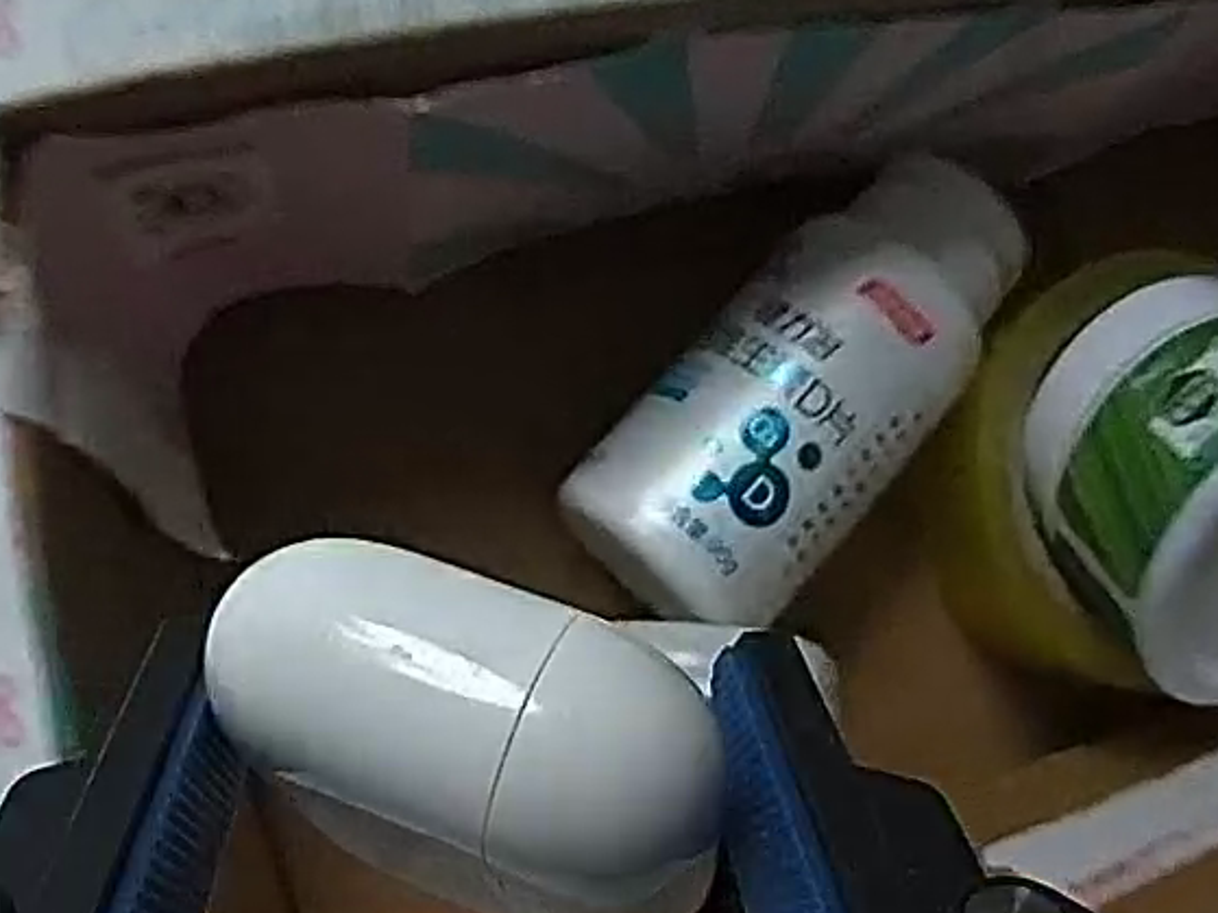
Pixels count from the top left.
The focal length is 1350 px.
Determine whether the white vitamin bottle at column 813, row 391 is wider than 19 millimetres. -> yep
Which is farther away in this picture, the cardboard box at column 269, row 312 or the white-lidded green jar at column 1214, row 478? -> cardboard box
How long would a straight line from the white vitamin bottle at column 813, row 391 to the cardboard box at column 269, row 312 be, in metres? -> 0.11
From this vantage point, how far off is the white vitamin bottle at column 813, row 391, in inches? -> 10
